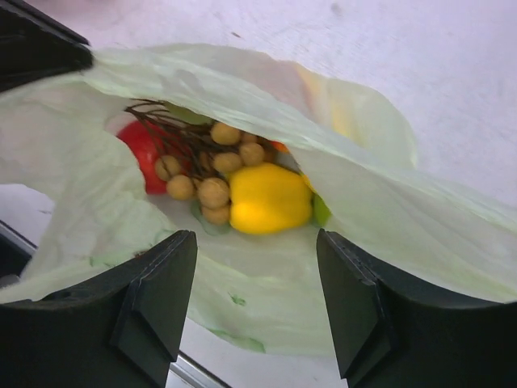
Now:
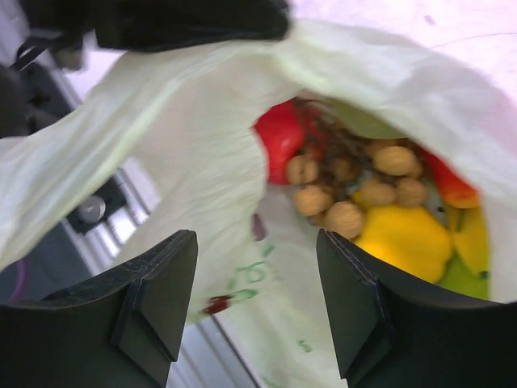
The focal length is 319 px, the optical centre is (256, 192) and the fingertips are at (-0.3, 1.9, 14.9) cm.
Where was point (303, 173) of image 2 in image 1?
[166, 167]
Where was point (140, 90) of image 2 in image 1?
out of view
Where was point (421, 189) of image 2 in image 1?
[257, 147]
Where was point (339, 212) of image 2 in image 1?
[204, 187]
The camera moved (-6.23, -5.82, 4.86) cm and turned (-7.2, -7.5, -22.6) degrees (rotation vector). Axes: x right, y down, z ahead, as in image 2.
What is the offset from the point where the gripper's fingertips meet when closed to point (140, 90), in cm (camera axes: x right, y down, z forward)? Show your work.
Match in image 1: out of view, so can't triangulate
Depth ~ 13.9 cm
Right of the camera = (x - centre x) * depth / focal length = (140 - 256) * 13.9 / 319 = -5.1 cm
Down from the camera = (y - centre y) * depth / focal length = (90 - 192) * 13.9 / 319 = -4.4 cm
From the fingertips = (right, down, depth) - fingertips = (-5.1, -4.4, 13.9) - (-0.3, 1.9, 14.9) = (-4.8, -6.3, -1.0) cm
Between the fingers? no
